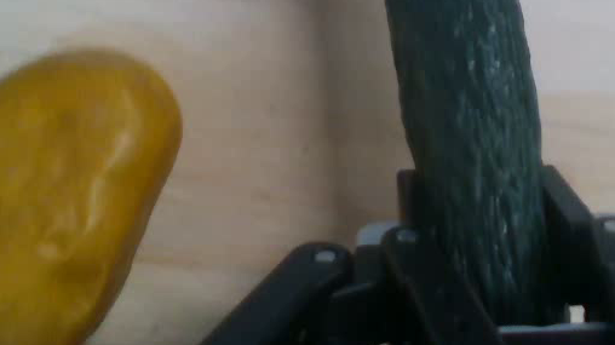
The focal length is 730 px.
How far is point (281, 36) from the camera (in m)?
0.254
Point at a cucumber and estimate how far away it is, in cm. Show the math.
Location: (461, 56)
Endpoints: (396, 70), (527, 46)
Size in pixels = √((527 − 396)² + (70 − 46)²) = 133 px
Actual size ≈ 2.9 cm
Depth = focal length × actual size ÷ size in pixels = 730 × 2.9 ÷ 133 = 15.9 cm
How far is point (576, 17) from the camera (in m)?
0.271
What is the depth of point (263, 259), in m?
0.227
